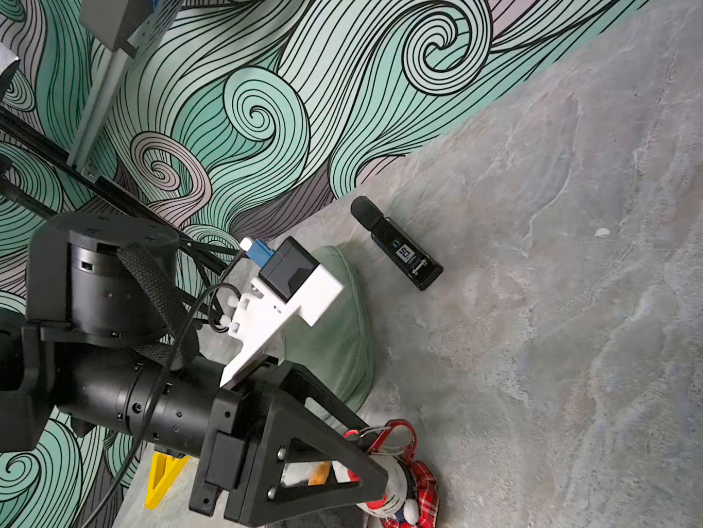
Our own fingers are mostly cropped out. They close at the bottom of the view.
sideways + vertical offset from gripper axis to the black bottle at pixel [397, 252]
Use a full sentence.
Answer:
The sideways and vertical offset from the gripper's axis to the black bottle at pixel [397, 252] is 8.1 cm to the right and 3.2 cm down.
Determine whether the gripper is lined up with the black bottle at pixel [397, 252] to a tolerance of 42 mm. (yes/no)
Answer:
no
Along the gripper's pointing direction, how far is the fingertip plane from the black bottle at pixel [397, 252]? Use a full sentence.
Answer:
The forward distance from the fingertips along the tool axis to the black bottle at pixel [397, 252] is 29.9 cm.
